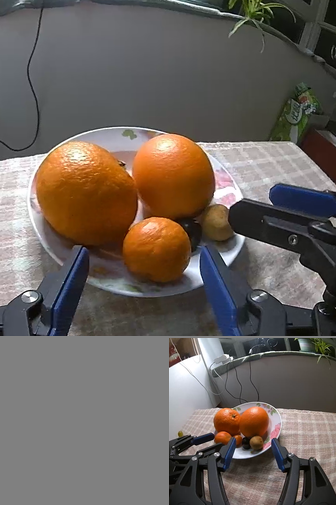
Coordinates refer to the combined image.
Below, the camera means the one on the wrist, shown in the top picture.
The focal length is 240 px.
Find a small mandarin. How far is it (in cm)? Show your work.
Location: (156, 249)
Edges: (123, 241), (190, 257)
Span in pixels = sqrt((190 - 123)^2 + (257 - 241)^2) = 69 px
True span: about 3.9 cm
Distance = focal length * true span / span in pixels = 240 * 3.9 / 69 = 13.6 cm
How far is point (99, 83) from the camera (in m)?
0.485
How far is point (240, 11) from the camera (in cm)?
44.4
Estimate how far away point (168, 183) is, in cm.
16.5
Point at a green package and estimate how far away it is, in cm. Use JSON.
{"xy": [297, 116], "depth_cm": 69.5}
